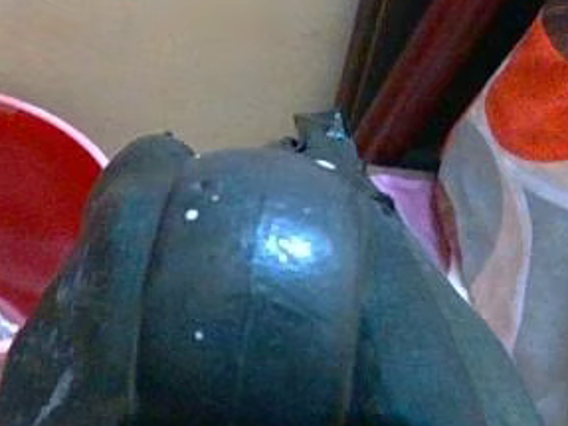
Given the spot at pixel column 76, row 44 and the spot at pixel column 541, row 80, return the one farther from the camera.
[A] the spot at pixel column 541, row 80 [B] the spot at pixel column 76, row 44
[B]
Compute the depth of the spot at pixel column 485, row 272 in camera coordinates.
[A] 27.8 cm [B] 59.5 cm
[B]
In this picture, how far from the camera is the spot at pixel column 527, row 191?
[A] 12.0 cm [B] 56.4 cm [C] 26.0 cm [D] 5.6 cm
[B]
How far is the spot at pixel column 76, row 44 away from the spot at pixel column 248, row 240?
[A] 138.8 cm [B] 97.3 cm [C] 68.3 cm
[C]
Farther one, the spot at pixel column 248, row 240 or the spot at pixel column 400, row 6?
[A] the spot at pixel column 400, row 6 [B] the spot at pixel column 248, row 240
[A]
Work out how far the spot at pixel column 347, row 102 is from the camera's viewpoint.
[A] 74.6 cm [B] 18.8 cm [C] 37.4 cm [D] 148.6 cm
[A]
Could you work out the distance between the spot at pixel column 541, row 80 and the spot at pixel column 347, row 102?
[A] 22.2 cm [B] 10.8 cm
[A]
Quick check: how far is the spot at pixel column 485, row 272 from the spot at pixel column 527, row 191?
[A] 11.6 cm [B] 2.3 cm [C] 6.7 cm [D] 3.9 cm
[C]
